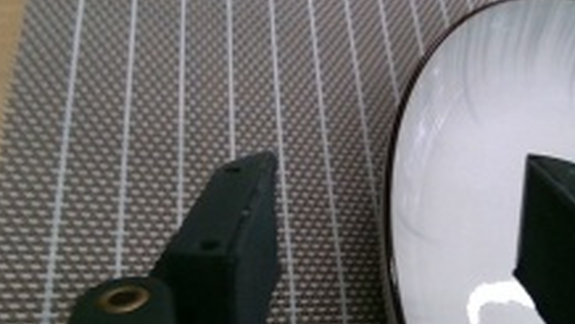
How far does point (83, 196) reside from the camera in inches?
5.13

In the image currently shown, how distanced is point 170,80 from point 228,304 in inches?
3.52

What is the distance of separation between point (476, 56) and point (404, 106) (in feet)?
0.149

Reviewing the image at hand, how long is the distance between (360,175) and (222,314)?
88 millimetres

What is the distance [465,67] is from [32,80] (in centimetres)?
11.1

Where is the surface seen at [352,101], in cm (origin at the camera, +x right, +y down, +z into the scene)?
(1.9, -1.8, 16.6)

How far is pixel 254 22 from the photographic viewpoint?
0.167 meters

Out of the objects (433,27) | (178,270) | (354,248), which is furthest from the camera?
(433,27)

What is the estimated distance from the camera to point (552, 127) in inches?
7.15

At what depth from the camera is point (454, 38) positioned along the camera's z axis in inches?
5.79

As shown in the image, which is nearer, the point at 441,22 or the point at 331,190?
the point at 331,190

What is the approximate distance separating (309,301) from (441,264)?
0.129 feet

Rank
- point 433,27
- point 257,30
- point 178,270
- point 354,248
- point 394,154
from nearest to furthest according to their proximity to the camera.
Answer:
point 178,270, point 394,154, point 354,248, point 257,30, point 433,27

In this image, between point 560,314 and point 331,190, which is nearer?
point 560,314

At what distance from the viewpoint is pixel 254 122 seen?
15.2 centimetres

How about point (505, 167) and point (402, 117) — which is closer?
point (402, 117)

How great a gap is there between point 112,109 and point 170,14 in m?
0.034

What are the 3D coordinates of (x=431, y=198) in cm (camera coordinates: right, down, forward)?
(4.1, 1.0, 15.8)

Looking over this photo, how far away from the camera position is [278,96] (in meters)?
0.159

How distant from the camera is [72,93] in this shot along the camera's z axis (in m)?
0.140

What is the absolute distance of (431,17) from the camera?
0.194 meters

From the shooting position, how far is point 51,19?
0.482 ft

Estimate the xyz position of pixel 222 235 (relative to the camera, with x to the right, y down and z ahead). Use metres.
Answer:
(-0.008, 0.010, 0.075)
